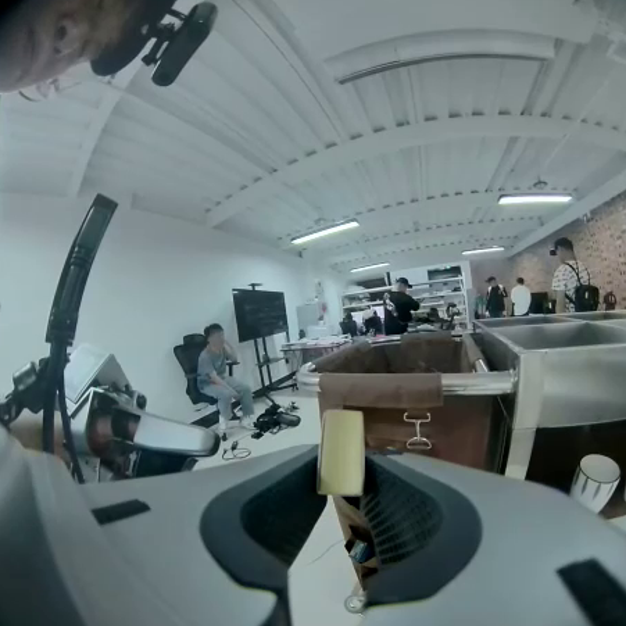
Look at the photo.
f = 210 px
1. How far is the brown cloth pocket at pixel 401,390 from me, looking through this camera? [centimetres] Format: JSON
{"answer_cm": 22.8}
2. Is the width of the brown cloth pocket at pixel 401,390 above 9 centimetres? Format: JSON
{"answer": false}
